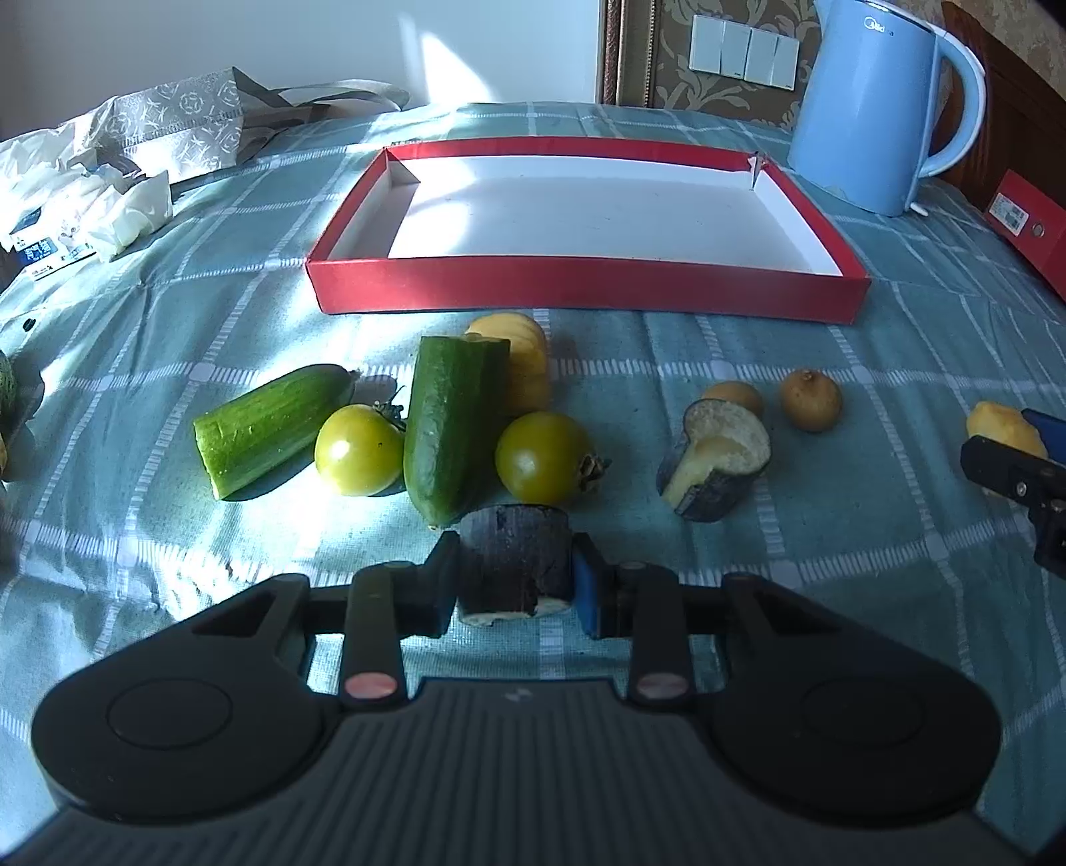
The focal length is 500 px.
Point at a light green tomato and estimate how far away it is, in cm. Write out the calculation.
Pixel: (357, 446)
Edge pixels: (359, 405), (359, 495)
Span in the image = 495 - 405 = 90 px
Actual span ≈ 3.3 cm
Depth = focal length × actual span / span in the image = 500 × 3.3 / 90 = 18.3 cm
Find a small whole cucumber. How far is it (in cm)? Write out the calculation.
Pixel: (457, 407)
Edge pixels: (407, 424), (497, 436)
Span in the image = √((497 - 407)² + (436 - 424)²) = 91 px
Actual span ≈ 3.2 cm
Depth = focal length × actual span / span in the image = 500 × 3.2 / 91 = 17.6 cm
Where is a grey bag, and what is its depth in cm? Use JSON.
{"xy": [201, 124], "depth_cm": 39.2}
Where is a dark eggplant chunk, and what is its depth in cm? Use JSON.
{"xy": [719, 452], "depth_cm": 15.6}
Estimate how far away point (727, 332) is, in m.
0.246
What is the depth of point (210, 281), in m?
0.285
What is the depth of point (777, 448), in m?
0.198
